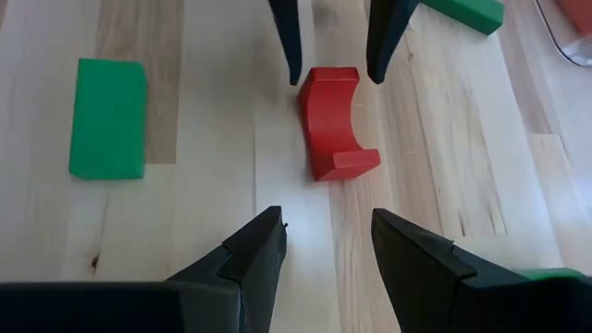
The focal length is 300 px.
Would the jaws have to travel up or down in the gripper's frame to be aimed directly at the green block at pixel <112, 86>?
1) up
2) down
1)

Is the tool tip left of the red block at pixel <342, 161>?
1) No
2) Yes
2)

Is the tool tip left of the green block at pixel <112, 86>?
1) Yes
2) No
2)

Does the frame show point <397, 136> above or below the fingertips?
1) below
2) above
2)

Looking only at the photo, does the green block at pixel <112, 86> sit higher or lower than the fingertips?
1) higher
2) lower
1)

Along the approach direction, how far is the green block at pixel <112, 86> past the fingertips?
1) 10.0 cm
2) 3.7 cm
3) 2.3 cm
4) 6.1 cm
4)

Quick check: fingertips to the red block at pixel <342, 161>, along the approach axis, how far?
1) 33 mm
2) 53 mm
2)

